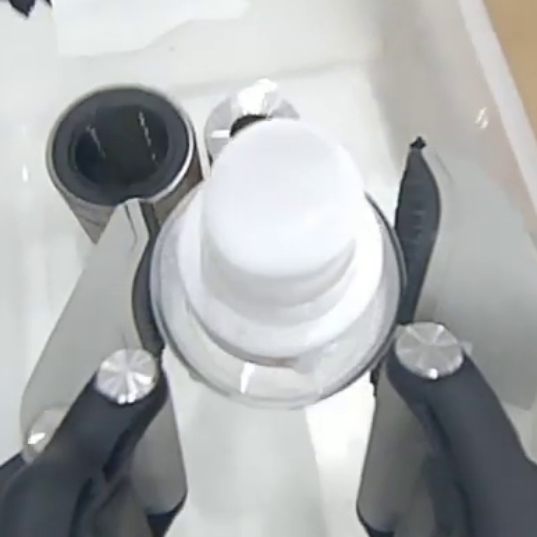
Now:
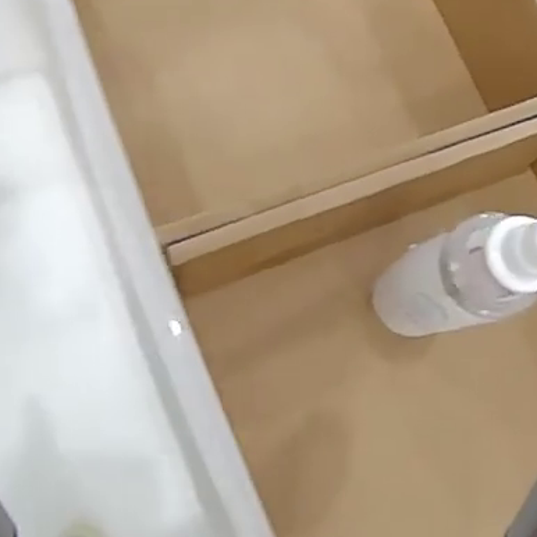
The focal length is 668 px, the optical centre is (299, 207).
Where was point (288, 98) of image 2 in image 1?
out of view
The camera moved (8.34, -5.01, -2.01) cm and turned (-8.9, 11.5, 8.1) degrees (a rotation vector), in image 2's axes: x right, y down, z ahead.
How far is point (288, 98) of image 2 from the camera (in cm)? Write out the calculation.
In image 1: out of view, so can't triangulate
Depth by eye ≈ 34.8 cm
